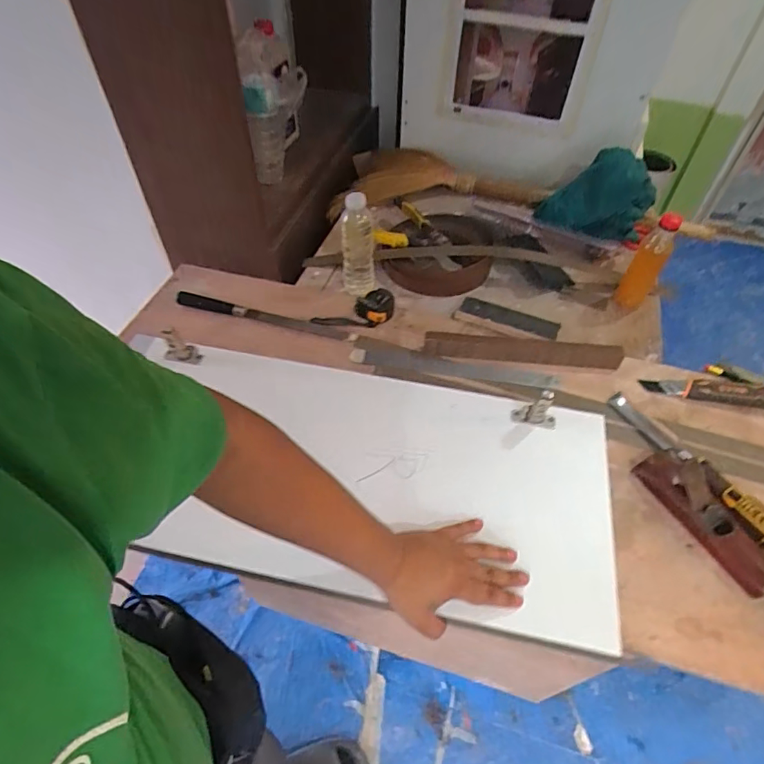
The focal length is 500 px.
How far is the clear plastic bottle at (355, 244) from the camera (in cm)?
86.8
